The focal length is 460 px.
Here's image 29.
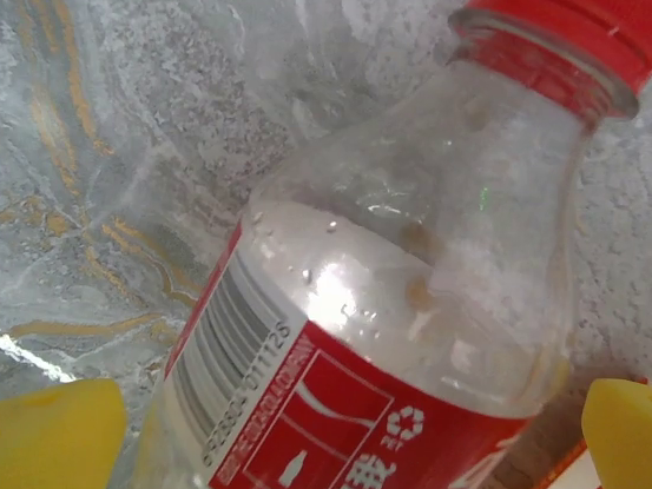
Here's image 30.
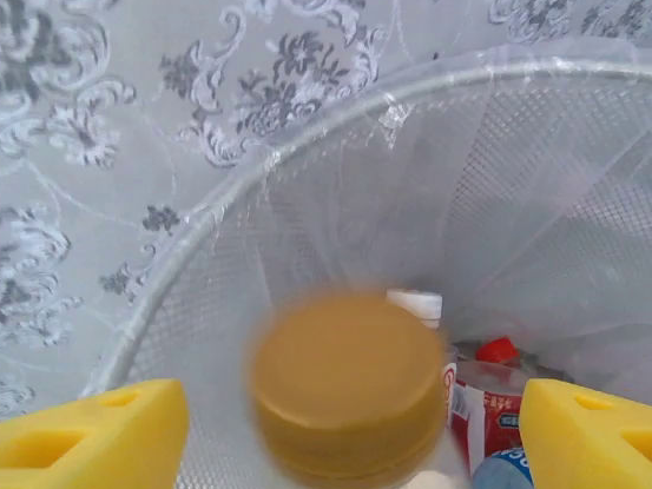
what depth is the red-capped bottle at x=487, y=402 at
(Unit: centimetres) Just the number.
25.1
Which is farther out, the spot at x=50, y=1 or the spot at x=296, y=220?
spot at x=296, y=220
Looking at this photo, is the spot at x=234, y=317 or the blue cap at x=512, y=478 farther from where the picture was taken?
blue cap at x=512, y=478
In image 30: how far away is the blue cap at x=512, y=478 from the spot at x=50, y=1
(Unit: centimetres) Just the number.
24.3
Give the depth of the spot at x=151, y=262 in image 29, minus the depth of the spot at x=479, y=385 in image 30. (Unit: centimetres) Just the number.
-14.0
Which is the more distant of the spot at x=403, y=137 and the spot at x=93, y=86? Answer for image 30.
spot at x=403, y=137
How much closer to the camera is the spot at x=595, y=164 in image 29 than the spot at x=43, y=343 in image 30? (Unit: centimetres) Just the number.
7.3
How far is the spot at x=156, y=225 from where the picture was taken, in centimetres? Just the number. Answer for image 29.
11.7
